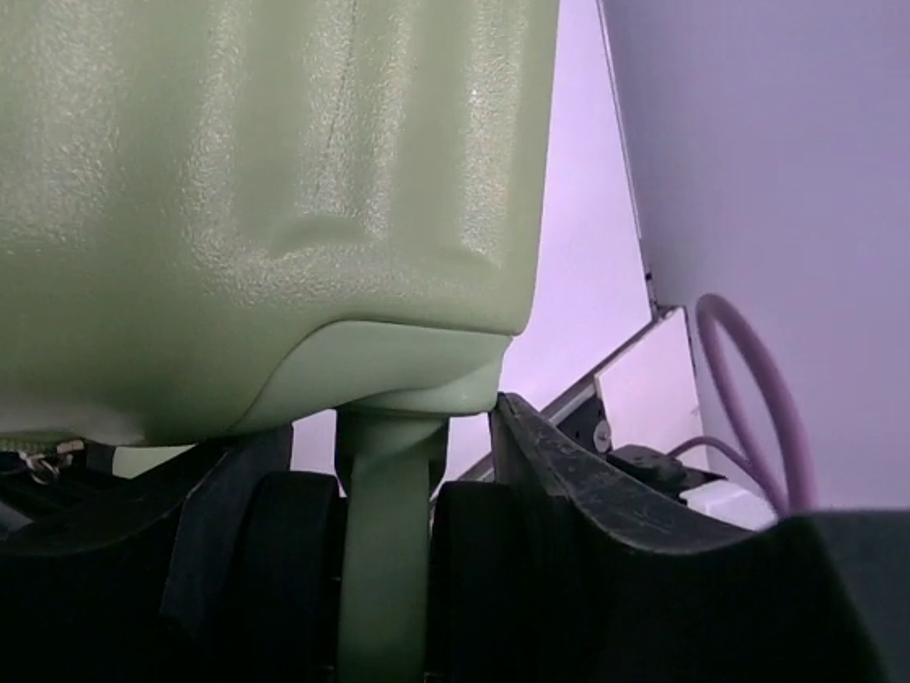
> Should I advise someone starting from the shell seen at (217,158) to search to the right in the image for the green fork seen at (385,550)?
yes
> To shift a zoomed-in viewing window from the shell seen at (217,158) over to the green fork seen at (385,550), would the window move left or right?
right
